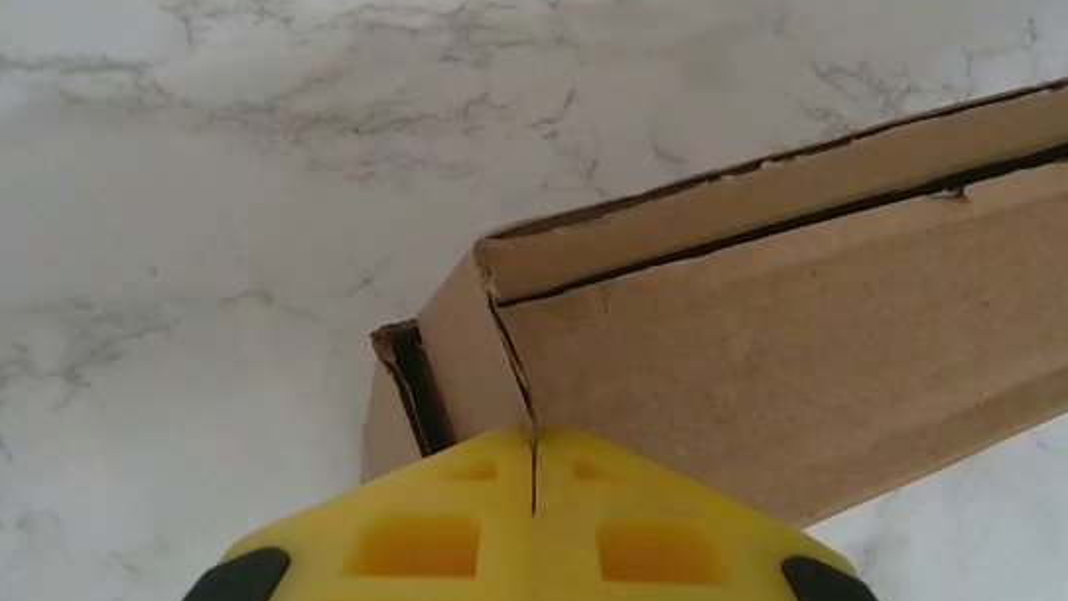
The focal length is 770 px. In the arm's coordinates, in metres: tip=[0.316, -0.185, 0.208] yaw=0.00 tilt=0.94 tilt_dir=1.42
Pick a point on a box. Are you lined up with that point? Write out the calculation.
Box: at (814, 324)
Going straight down, the gripper lands at: (427, 528)
Gap right in the picture ≈ 0.050 m
Gap up in the picture ≈ 0.027 m
Picture right, in the arm's axes = (cos(yaw), sin(yaw)) = (cos(0.00), sin(0.00)) = (1.000, 0.000)
Picture up, in the arm's axes = (-sin(yaw), cos(yaw)) = (0.000, 1.000)
Move = gap right × picture right + gap up × picture up = 0.050 × (1.000, 0.000) + 0.027 × (0.000, 1.000) = (0.050, 0.027) m
Target = tip + move = (0.316, -0.185) + (0.050, 0.027) = (0.366, -0.158) m
Length of the move = √(0.050² + 0.027²) = 0.057 m
Lined up (within 0.02 m)? 0.057 ≥ 0.02, so no
